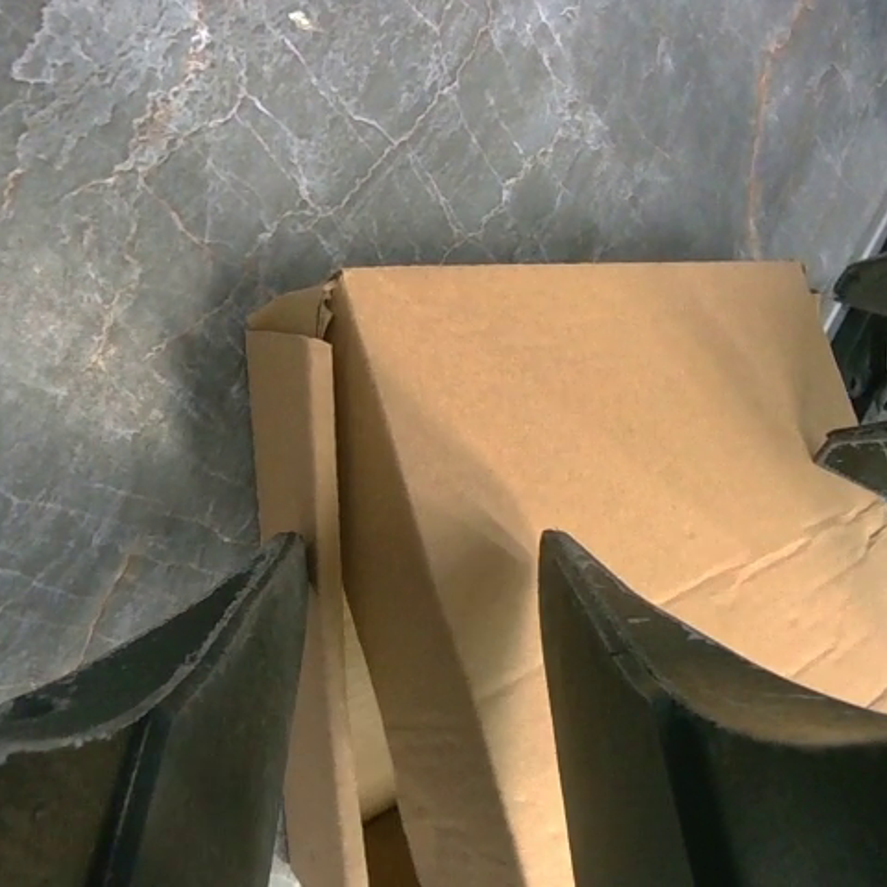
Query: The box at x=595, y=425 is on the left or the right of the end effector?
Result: right
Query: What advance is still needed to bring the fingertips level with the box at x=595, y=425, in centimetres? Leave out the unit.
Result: 3.4
